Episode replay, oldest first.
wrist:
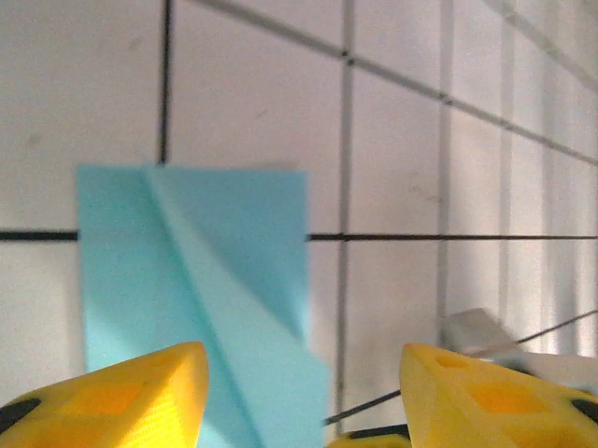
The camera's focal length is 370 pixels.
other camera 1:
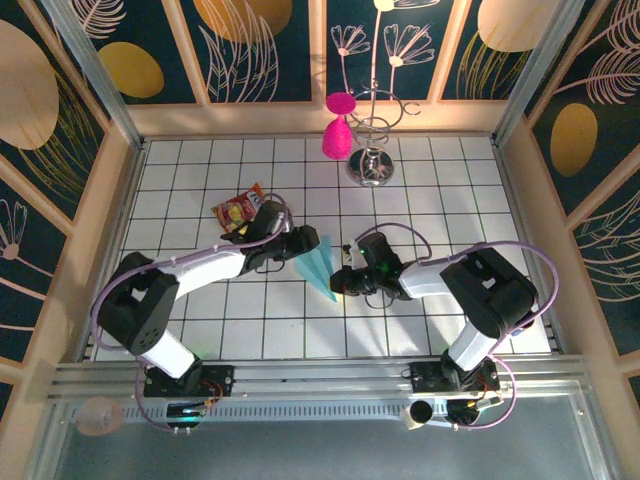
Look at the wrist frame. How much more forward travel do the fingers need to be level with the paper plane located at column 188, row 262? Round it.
0.06 meters

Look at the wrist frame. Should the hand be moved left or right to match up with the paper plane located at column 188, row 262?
left

